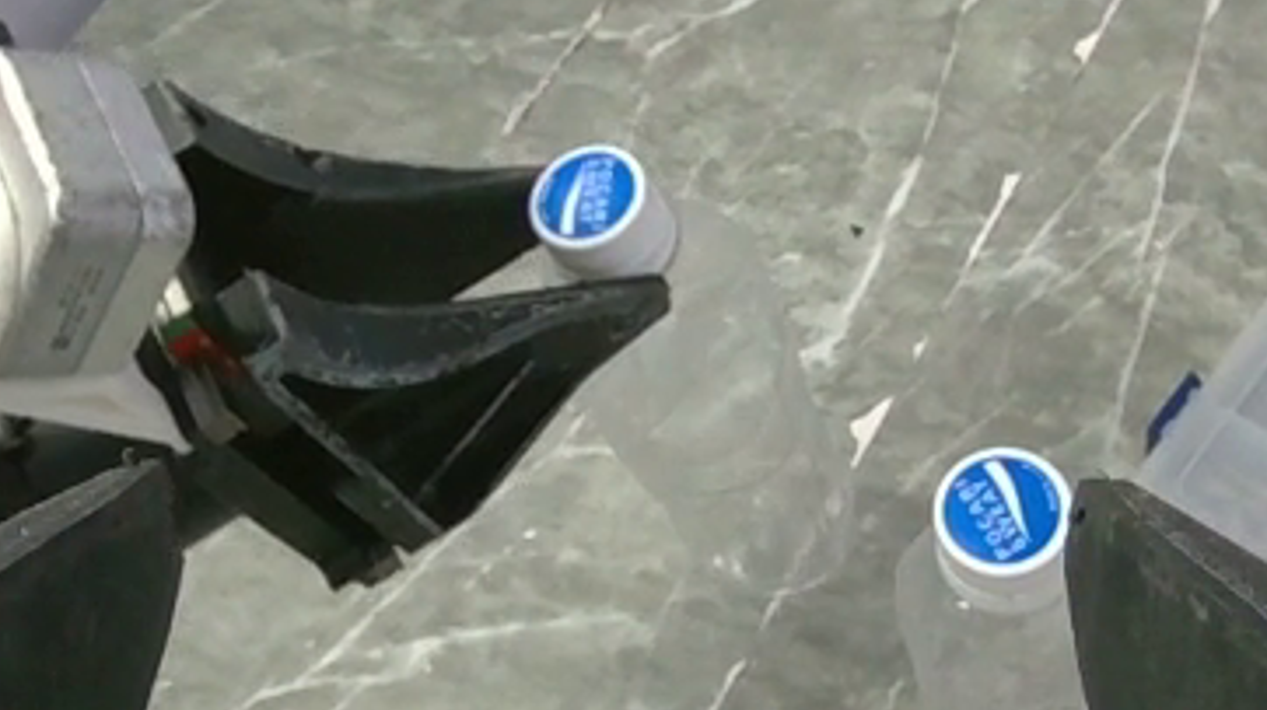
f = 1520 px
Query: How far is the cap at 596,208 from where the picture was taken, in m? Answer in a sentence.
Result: The cap at 596,208 is at a depth of 0.361 m.
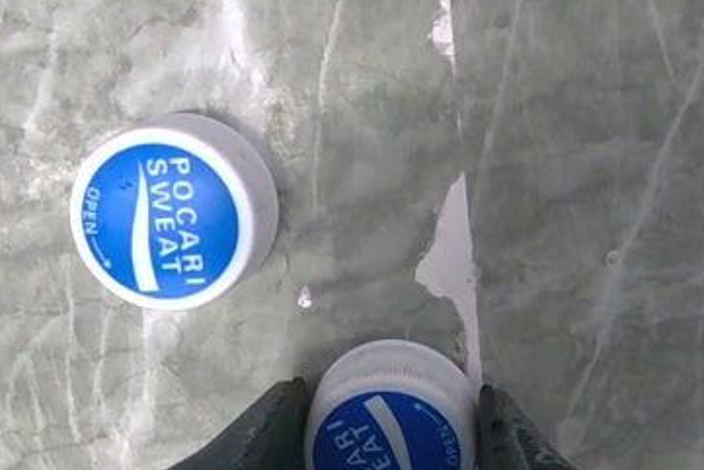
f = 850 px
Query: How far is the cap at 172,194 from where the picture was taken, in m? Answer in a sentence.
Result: The cap at 172,194 is at a depth of 0.128 m.
